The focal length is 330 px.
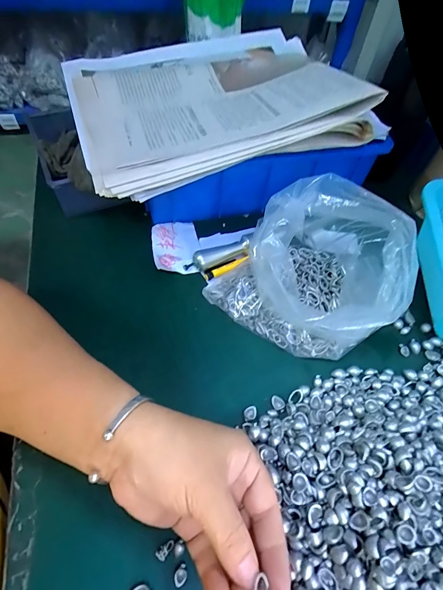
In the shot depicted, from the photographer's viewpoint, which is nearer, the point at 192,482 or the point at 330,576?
the point at 192,482

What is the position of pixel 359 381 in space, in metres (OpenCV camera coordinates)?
(0.125, 0.078, 0.296)

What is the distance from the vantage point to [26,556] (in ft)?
0.706

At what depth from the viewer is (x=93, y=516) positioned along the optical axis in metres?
0.226

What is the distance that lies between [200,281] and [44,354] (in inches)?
6.52

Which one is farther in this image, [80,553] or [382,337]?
[382,337]

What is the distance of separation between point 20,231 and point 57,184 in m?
1.292

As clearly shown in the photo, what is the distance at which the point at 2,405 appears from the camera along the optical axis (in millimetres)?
216

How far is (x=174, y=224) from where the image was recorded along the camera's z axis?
0.380 m

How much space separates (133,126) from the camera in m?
0.313

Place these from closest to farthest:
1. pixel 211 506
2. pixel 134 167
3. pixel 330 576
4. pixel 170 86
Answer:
pixel 211 506, pixel 330 576, pixel 134 167, pixel 170 86

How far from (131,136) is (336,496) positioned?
0.342 meters

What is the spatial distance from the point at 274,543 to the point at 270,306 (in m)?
0.182

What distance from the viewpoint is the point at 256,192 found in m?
0.375

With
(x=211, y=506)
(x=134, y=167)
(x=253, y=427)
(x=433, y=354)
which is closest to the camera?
(x=211, y=506)

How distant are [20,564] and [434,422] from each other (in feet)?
1.028

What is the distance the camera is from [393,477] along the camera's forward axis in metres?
0.220

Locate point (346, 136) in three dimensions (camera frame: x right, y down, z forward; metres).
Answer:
(0.125, -0.159, 0.329)

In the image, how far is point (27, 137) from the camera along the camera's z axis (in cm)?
192.9

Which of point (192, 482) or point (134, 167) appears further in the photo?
point (134, 167)

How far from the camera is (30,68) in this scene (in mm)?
1669

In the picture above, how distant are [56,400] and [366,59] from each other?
0.495m

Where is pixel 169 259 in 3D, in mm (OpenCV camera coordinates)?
(-57, -39, 356)
